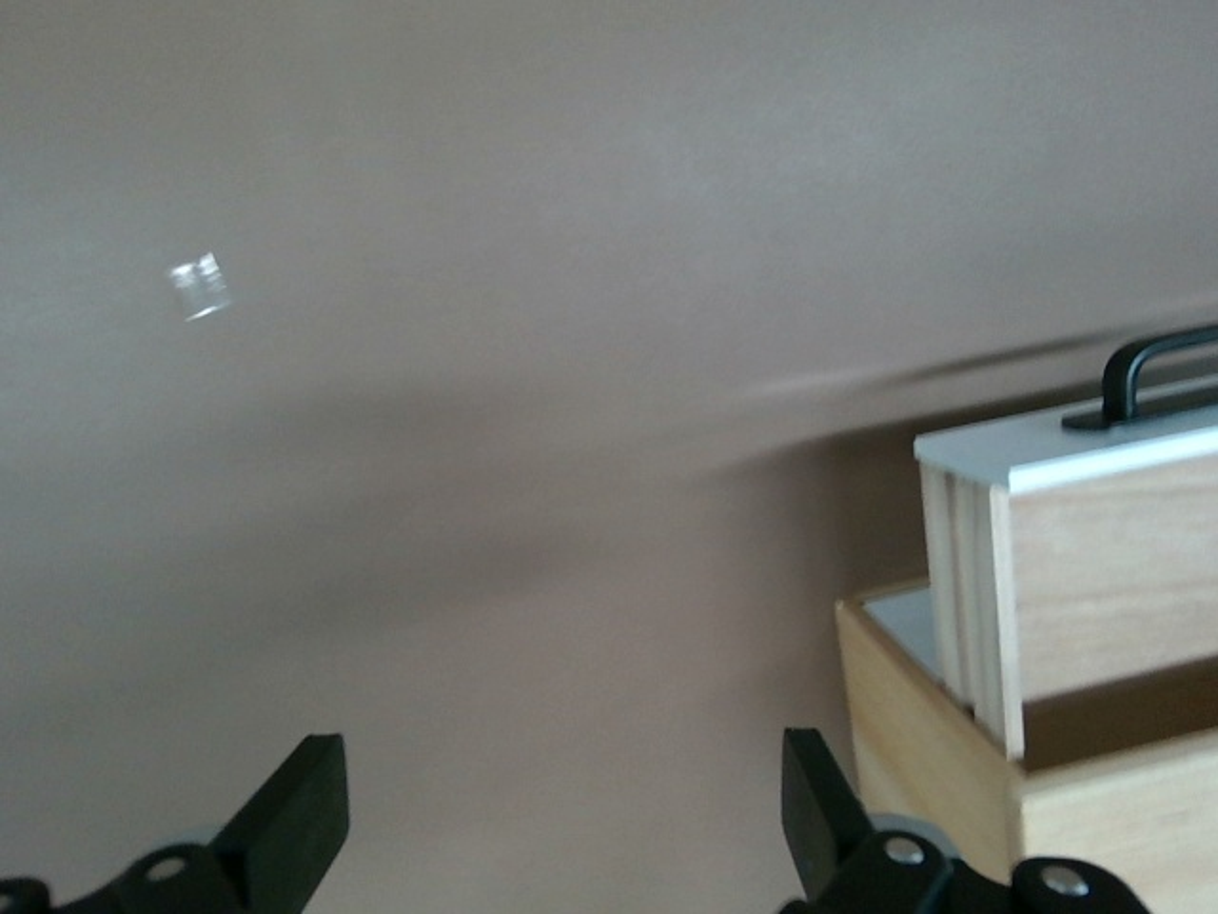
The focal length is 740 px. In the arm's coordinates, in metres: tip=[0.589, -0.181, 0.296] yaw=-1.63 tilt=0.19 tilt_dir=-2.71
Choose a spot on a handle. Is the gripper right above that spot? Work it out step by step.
Handle: at (1127, 362)
Spot straight below the gripper: (552, 443)
Offset right in the picture ≈ 0.252 m
Offset up in the picture ≈ 0.061 m
Picture right, in the arm's axes = (cos(yaw), sin(yaw)) = (cos(-1.63), sin(-1.63)) = (-0.059, -0.998)
Picture up, in the arm's axes = (-sin(yaw), cos(yaw)) = (0.998, -0.059)
Move = offset right × picture right + offset up × picture up = 0.252 × (-0.059, -0.998) + 0.061 × (0.998, -0.059) = (0.046, -0.255) m
New position = tip + move = (0.589, -0.181) + (0.046, -0.255) = (0.635, -0.436) m
Length of the move = √(0.046² + (-0.255)²) = 0.259 m
Lined up (within 0.02 m)? 0.259 ≥ 0.02, so no
